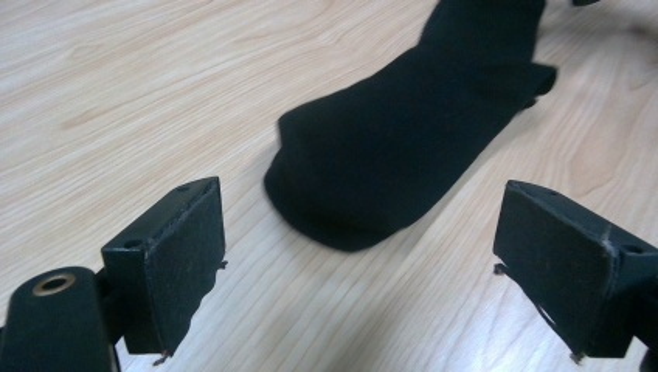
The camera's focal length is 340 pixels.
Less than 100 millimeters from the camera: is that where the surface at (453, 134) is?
nope
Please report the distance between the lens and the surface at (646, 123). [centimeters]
approx. 21.6 centimeters
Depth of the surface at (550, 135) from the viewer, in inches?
approx. 8.0 inches
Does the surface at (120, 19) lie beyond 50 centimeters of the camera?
nope
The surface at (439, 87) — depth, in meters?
approx. 0.206 meters
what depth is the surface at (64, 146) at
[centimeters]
approx. 16.9 centimeters
